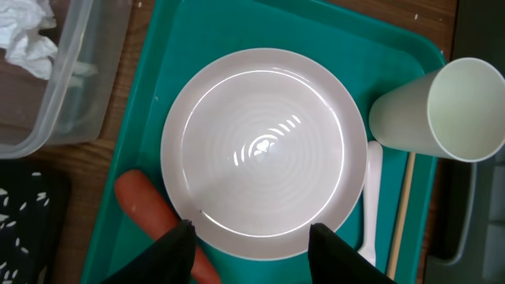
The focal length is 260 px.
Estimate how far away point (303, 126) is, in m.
0.250
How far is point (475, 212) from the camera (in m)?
0.241
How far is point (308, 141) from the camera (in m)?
0.250
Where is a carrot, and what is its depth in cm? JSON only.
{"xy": [144, 206], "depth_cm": 19.9}
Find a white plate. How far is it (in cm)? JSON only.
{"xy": [263, 140], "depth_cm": 24.3}
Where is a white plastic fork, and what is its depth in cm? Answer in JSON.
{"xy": [374, 158], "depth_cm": 25.6}
